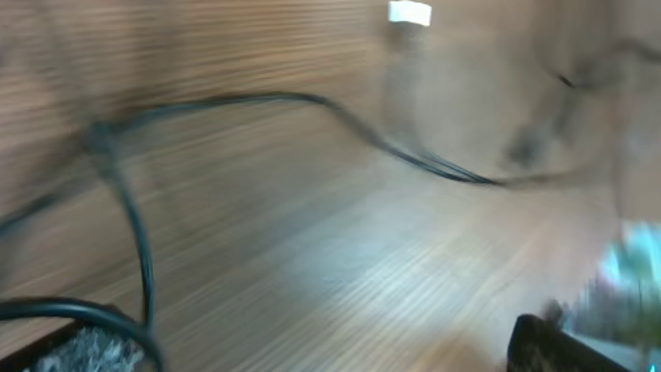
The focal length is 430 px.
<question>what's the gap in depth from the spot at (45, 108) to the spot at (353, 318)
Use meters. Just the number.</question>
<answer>0.124</answer>
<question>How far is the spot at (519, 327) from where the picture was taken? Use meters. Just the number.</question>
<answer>0.094</answer>
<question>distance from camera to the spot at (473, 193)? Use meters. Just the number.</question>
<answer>0.361</answer>
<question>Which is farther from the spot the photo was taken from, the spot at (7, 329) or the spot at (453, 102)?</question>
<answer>spot at (453, 102)</answer>
